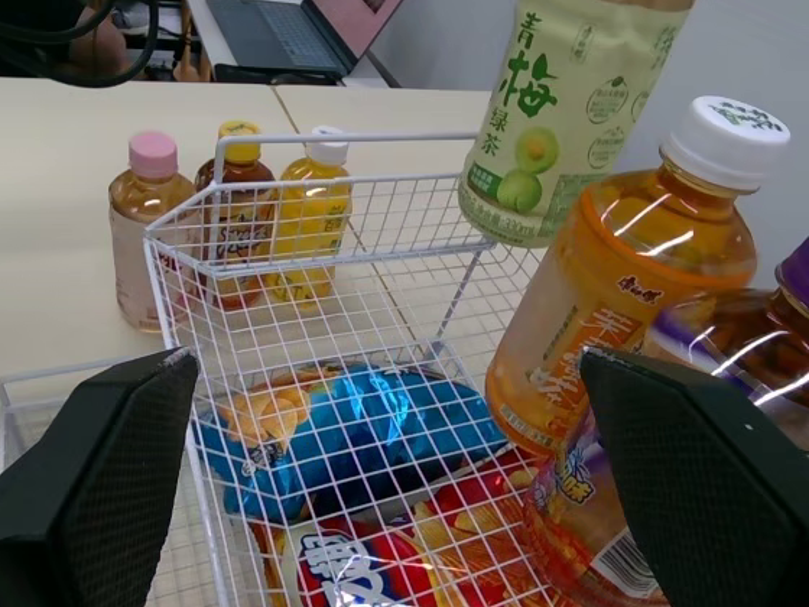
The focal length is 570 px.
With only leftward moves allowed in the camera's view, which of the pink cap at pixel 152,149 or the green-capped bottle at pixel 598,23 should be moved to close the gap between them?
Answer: the green-capped bottle
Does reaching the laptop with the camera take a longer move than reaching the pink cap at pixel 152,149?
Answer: yes
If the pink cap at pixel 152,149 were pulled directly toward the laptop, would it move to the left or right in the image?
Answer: right
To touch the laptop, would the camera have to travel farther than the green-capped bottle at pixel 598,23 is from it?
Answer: yes
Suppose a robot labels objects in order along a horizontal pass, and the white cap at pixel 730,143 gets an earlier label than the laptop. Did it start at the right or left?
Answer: right
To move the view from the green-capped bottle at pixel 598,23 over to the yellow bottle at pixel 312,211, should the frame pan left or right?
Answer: left
